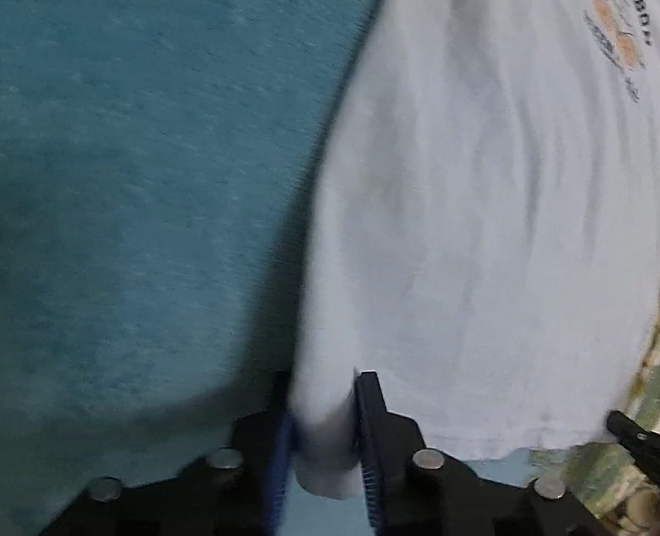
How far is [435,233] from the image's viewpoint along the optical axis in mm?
122

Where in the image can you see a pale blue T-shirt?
(495, 186)

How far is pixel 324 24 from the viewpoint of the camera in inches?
4.07

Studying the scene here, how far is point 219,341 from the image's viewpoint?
0.110 m

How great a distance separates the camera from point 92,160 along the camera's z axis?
8.4 centimetres

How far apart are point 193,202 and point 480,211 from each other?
3.63 inches

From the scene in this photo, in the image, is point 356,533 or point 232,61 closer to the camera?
point 232,61

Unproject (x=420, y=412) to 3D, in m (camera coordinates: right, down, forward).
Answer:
(0.034, 0.054, 0.140)

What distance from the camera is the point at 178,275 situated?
101 mm

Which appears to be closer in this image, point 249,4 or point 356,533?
point 249,4

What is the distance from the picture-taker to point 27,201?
7.8cm

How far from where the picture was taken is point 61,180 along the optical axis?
81mm

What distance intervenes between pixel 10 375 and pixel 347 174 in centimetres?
11.4

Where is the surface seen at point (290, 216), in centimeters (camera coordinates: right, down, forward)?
(-1.1, -1.5, 11.2)

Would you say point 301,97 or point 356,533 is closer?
point 301,97

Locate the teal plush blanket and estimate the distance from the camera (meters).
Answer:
(57,96), 0.076 meters

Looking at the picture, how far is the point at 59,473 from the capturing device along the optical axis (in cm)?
9.4

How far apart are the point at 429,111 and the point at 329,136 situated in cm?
3.4

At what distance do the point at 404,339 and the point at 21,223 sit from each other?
0.117 metres
